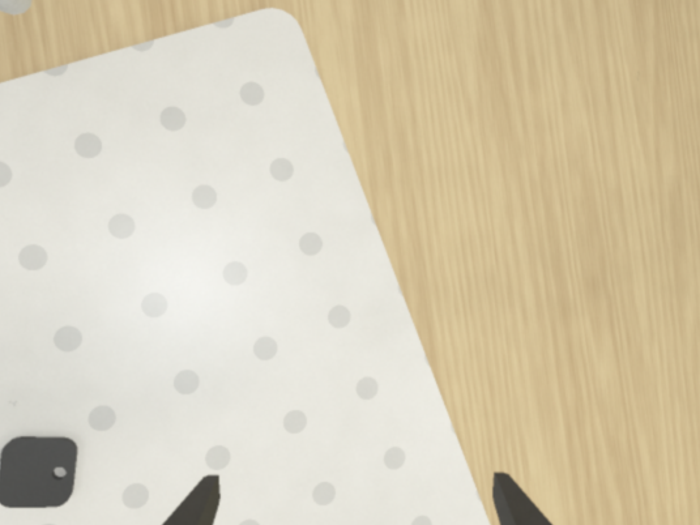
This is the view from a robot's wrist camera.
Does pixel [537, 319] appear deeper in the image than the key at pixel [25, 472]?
Yep.
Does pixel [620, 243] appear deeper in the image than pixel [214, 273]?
Yep.
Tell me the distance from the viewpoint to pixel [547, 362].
Roughly 9.2 in.
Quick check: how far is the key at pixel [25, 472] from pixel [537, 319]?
Roughly 7.3 in.
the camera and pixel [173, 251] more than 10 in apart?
Nope.
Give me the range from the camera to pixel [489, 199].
Roughly 8.9 in.
